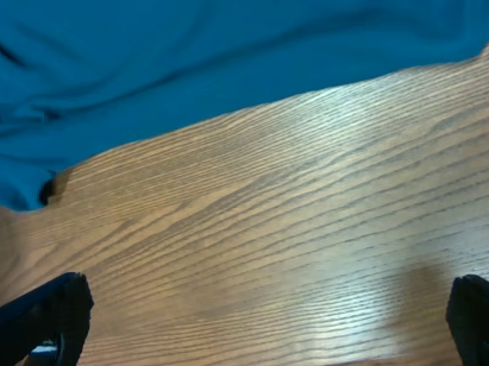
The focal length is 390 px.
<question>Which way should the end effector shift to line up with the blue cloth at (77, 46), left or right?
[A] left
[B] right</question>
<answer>[A]</answer>
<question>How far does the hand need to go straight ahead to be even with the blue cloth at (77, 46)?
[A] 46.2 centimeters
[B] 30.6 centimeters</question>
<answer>[B]</answer>
